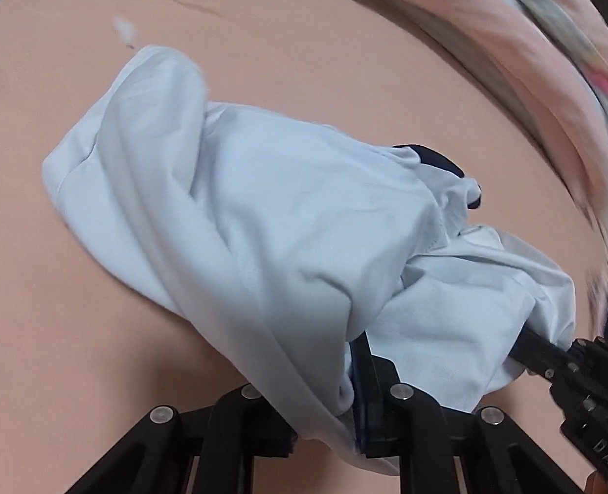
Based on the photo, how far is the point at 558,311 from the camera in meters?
0.155

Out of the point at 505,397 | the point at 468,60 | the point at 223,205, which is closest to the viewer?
the point at 223,205

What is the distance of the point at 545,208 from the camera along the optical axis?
0.379m

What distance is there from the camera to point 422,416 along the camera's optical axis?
0.069m

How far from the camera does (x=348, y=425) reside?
8.8 centimetres

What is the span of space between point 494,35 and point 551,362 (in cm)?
52.9

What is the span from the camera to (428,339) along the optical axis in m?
0.130

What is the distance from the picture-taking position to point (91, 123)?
154 mm

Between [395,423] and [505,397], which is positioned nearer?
[395,423]

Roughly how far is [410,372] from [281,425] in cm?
7.1

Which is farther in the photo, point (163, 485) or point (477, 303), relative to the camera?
point (477, 303)

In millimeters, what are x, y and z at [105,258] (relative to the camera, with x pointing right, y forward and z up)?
(-107, 138, -6)

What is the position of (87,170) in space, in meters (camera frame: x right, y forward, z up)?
(-0.133, 0.147, 0.046)

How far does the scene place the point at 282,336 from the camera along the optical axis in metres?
0.096

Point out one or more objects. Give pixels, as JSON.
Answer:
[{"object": "navy collar", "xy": [434, 158]}, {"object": "salmon-pink bed sheet", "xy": [36, 336]}]

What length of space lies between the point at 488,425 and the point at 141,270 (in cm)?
15.4

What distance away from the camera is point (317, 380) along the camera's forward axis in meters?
0.091

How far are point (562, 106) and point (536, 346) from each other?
52.3cm
